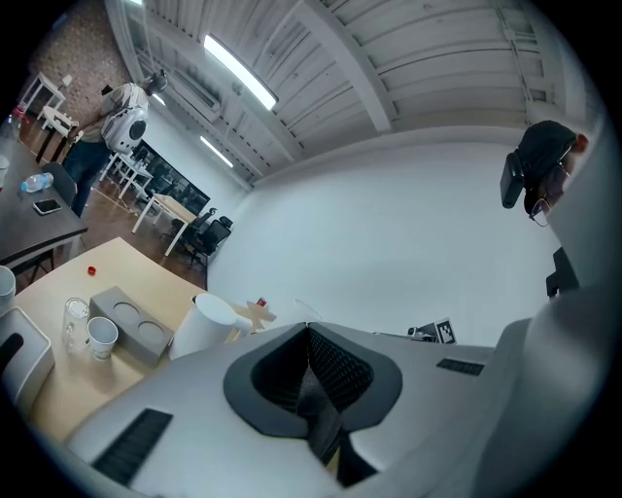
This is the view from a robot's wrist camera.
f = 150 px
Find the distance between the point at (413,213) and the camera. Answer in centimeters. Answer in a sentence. The depth of the point at (413,213) is 70.9cm.
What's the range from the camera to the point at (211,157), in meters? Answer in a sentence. Looking through the camera, the point at (211,157) is about 3.502m away.
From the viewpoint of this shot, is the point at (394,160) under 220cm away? yes
